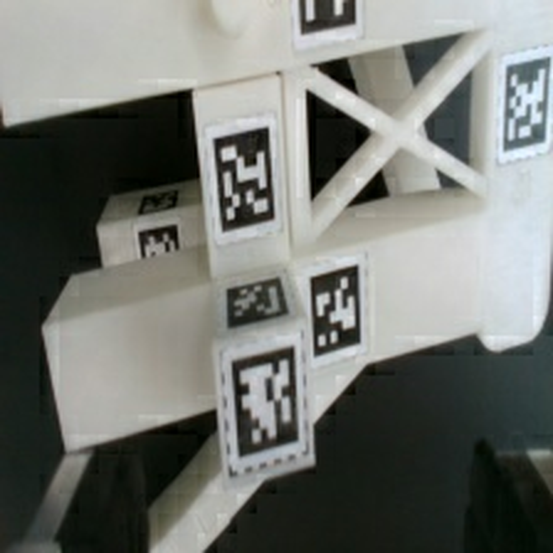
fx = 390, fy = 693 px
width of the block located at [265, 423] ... 3 centimetres
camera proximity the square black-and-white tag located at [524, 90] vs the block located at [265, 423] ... the block
